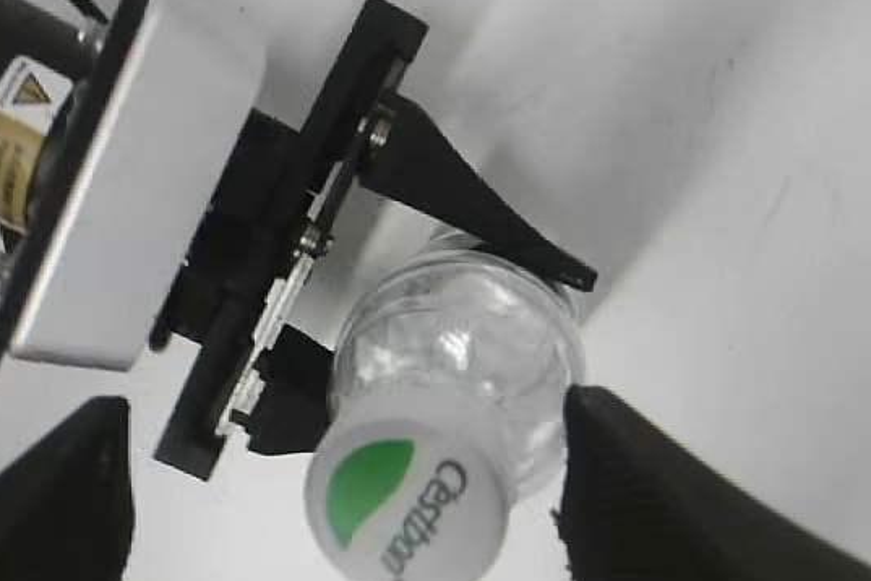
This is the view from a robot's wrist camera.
Input: Distance and direction, both horizontal and vertical, from the gripper's aim to the white cap located at (404, 507)?
Output: right by 8mm, down by 4mm
Input: Camera-to-white cap located at (404, 507) range?
Output: 117mm
